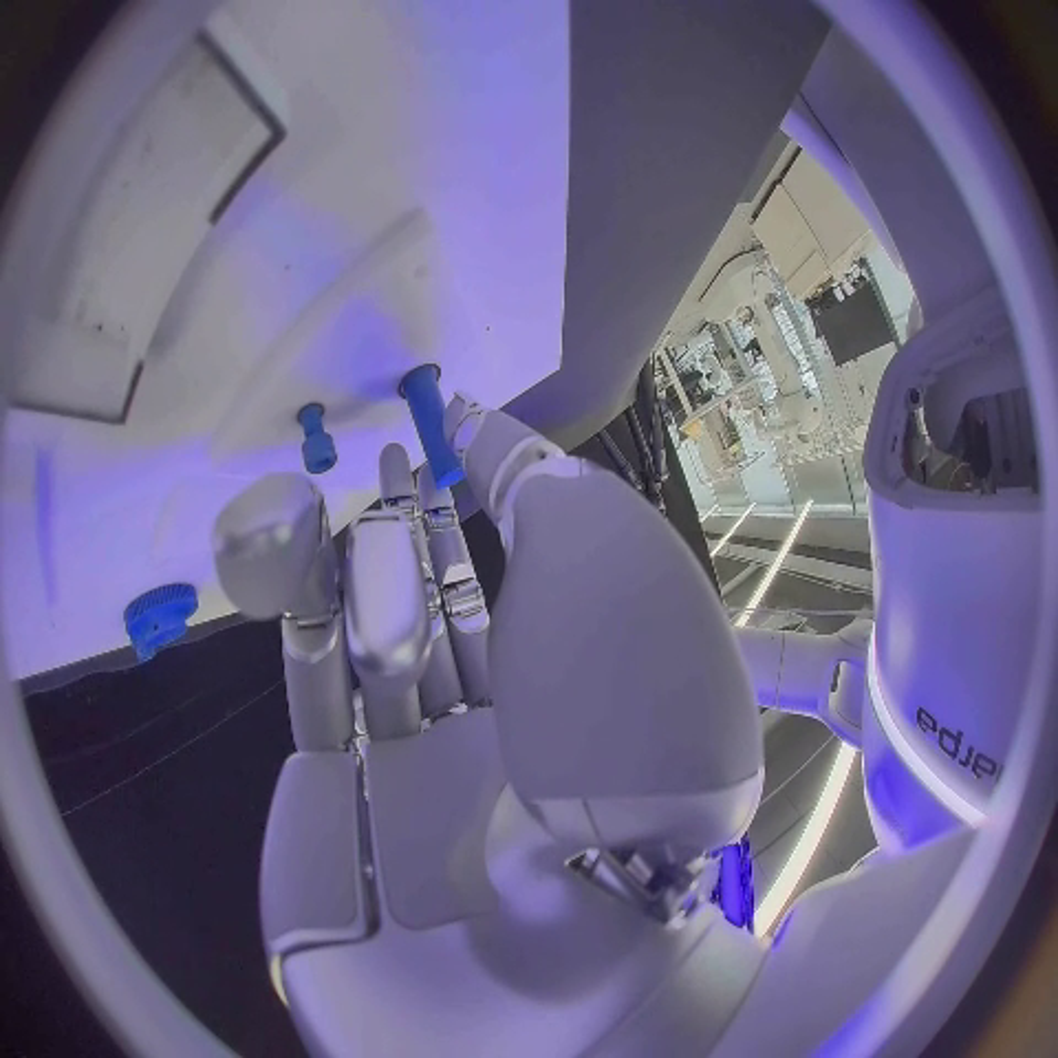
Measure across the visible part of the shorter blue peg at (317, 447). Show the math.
Actual span: about 2.3 cm
Edges: (311, 403), (322, 473)
Span in the image = sqrt((322 - 311)^2 + (473 - 403)^2) = 71 px
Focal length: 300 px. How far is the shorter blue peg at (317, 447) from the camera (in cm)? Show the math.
Distance = focal length * actual span / span in the image = 300 * 2.3 / 71 = 9.7 cm
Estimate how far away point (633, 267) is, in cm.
14.5
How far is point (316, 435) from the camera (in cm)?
9.5
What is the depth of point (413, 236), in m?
0.069
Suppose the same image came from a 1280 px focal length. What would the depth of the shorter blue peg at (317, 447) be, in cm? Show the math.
Distance = focal length * actual span / span in the image = 1280 * 2.3 / 71 = 41.5 cm
